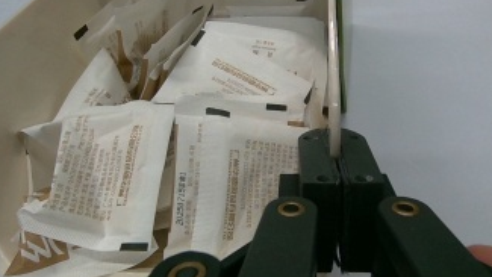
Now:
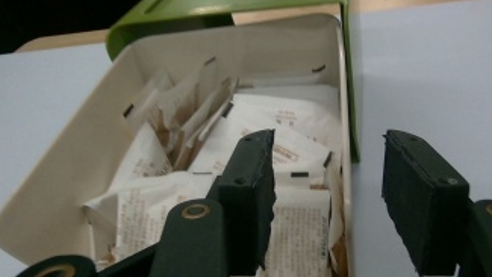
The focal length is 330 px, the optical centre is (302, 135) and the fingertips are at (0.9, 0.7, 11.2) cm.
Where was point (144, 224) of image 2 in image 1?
[92, 154]
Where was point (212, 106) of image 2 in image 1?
[183, 35]
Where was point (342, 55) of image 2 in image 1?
out of view
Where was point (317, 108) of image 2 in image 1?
[299, 40]
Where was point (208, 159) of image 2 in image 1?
[173, 90]
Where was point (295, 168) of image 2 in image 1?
[272, 101]
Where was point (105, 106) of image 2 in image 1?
[50, 23]
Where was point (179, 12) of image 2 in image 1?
out of view
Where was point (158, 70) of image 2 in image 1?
out of view
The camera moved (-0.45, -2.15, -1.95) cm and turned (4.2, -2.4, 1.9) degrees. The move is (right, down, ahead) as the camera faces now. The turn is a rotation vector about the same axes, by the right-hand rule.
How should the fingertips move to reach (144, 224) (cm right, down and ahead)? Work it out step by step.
Match in image 1: (92, 154)
Lens distortion: small
Corrected for the turn = (92, 154) rotated by (-4.2, 2.4, -1.9) degrees = (111, 184)
Parallax in y = 184 - 224 = -40 px
Pixels from centre = 184 - 135 = 49 px
Depth = (focal length * move down - pixels from centre * move ahead) / parallax = (330 * (-2.15) - 49 * (-1.95)) / (-40) = (-709.5 - (-95.55)) / (-40) = -613.95 / (-40) = 15.3 cm
Right of the camera = (x - centre x) * depth / focal length = (144 - 302) * 15.3 / 330 = -7.3 cm
Down from the camera = (y - centre y) * depth / focal length = (224 - 135) * 15.3 / 330 = 4.1 cm
Offset = (right, down, depth) - fingertips = (-7.3, 4.1, 15.3) - (0.9, 0.7, 11.2) = (-8.2, 3.4, 4.1) cm
If I closed now, would that point be between the fingertips? no
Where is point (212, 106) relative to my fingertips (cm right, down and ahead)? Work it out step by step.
Match in image 1: (183, 35)
Lens distortion: small
Corrected for the turn = (183, 35) rotated by (-4.2, 2.4, -1.9) degrees = (198, 66)
Parallax in y = 66 - 106 = -40 px
Pixels from centre = 66 - 135 = -69 px
Depth = (focal length * move down - pixels from centre * move ahead) / parallax = (330 * (-2.15) - (-69) * (-1.95)) / (-40) = (-709.5 - 134.55) / (-40) = -844.05 / (-40) = 21.1 cm
Right of the camera = (x - centre x) * depth / focal length = (212 - 302) * 21.1 / 330 = -5.8 cm
Down from the camera = (y - centre y) * depth / focal length = (106 - 135) * 21.1 / 330 = -1.9 cm
Offset = (right, down, depth) - fingertips = (-5.8, -1.9, 21.1) - (0.9, 0.7, 11.2) = (-6.7, -2.6, 9.9) cm
If I closed now, would that point be between the fingertips? no
